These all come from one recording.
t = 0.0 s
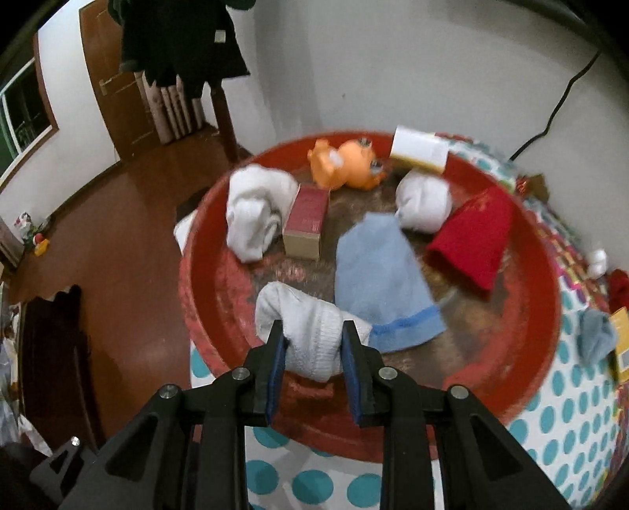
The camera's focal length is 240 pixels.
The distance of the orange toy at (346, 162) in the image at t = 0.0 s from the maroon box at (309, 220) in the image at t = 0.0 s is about 8.5 cm.
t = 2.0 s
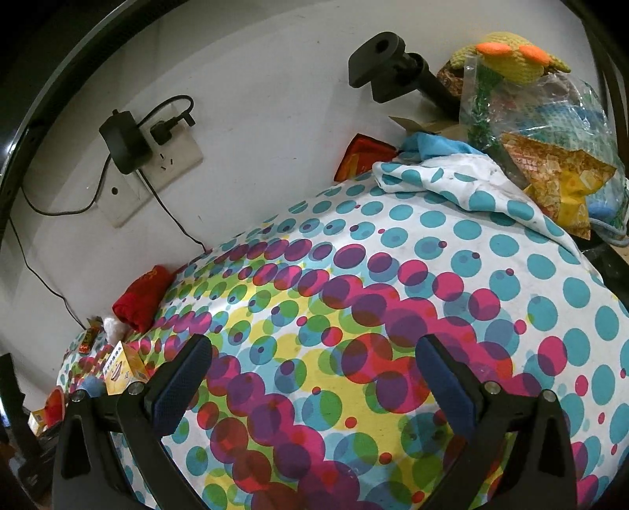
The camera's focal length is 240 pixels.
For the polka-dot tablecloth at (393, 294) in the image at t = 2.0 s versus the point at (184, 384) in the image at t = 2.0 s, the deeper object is the polka-dot tablecloth at (393, 294) in the image at t = 2.0 s.
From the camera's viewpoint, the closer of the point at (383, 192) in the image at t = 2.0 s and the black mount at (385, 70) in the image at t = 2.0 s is the black mount at (385, 70) in the image at t = 2.0 s.
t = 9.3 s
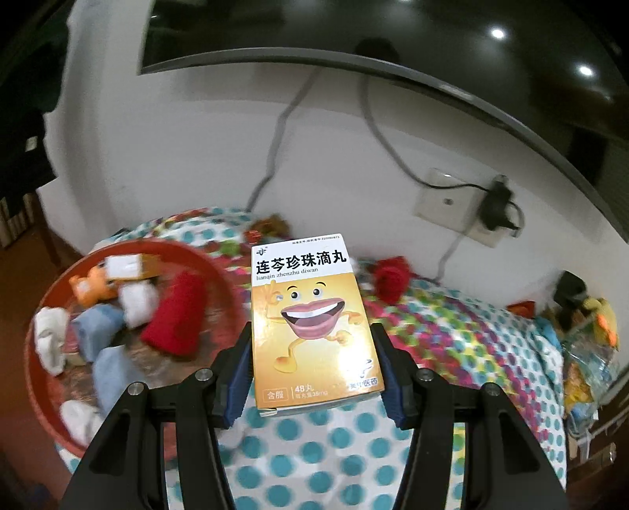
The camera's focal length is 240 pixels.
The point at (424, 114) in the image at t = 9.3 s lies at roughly 27.3 cm from the camera.
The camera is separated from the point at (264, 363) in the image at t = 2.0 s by 16.0 cm.
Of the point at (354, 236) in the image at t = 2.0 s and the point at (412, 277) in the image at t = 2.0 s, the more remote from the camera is the point at (354, 236) in the image at t = 2.0 s.
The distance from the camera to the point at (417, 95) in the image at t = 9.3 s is 25.9 cm.
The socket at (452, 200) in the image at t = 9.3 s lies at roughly 33.1 cm from the camera.
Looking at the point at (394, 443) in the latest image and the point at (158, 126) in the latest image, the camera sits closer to the point at (394, 443) in the latest image.
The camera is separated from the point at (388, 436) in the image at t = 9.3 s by 20.2 cm.
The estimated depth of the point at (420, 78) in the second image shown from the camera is 17.7 cm.
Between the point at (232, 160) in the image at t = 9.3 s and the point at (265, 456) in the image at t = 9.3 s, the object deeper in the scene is the point at (232, 160) in the image at t = 9.3 s.
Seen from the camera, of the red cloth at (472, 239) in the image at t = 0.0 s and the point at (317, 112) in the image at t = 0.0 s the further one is the point at (317, 112) in the image at t = 0.0 s.
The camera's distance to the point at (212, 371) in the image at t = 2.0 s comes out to 17.2 cm.
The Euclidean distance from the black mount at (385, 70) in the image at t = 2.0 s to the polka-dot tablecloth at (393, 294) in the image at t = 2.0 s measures 21.0 cm.
